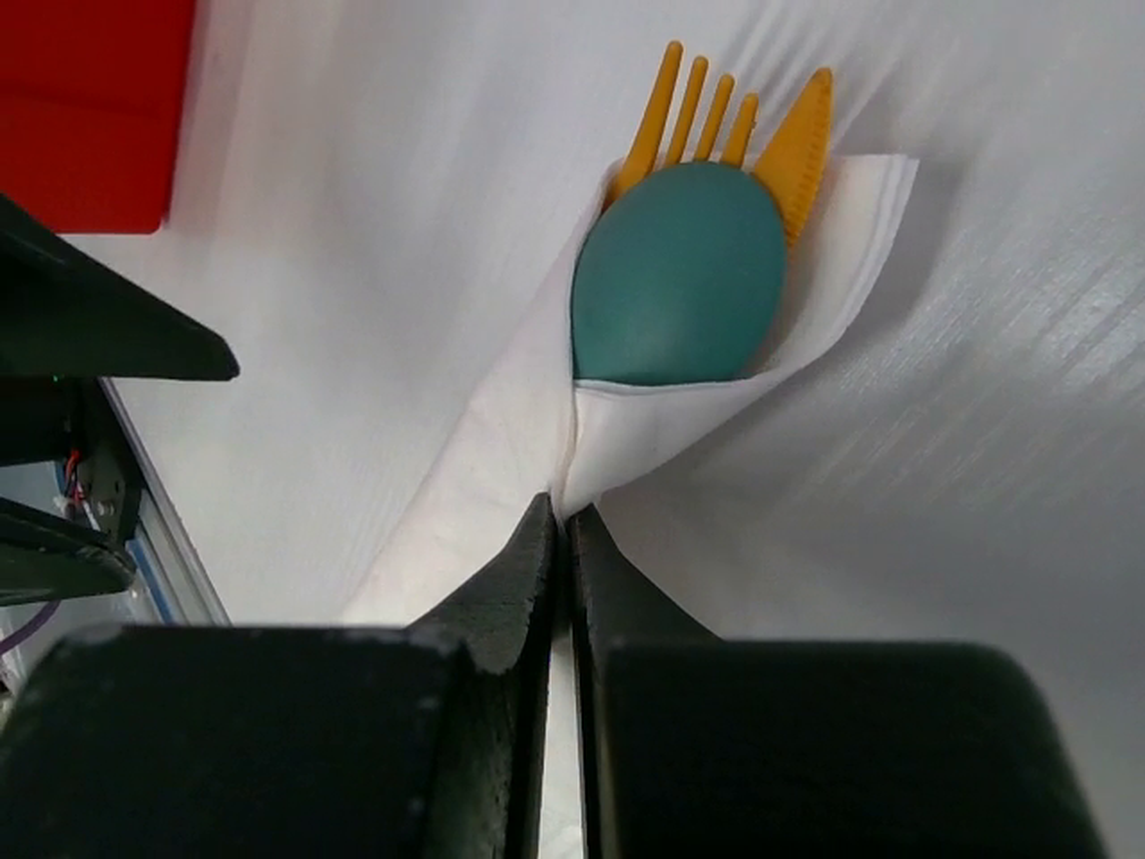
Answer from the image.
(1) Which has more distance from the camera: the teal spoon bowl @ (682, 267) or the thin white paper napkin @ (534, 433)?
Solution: thin white paper napkin
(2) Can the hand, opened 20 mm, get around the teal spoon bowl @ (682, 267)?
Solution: no
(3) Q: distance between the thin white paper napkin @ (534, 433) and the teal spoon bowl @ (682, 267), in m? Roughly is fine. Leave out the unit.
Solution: 0.05
